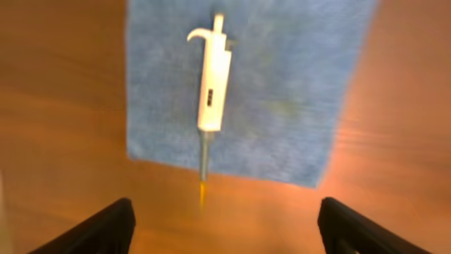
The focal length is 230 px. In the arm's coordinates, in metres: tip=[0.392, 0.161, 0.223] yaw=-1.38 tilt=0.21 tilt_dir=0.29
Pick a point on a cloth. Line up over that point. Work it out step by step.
Cloth: at (298, 36)
Where the gripper would land: (235, 112)
Error right in the image: about 0.078 m
Error up in the image: about 0.098 m
Image right, in the arm's axes = (cos(yaw), sin(yaw)) = (cos(-1.38), sin(-1.38)) = (0.190, -0.982)
Image up, in the arm's axes = (-sin(yaw), cos(yaw)) = (0.982, 0.190)
Move = error right * image right + error up * image up = 0.078 * (0.190, -0.982) + 0.098 * (0.982, 0.190) = (0.111, -0.058) m
Target = tip + move = (0.392, 0.161) + (0.111, -0.058) = (0.503, 0.103) m
Length of the move = sqrt(0.111^2 + (-0.058)^2) = 0.125 m
Lined up before the move (within 0.02 m)? 0.125 >= 0.02, so no
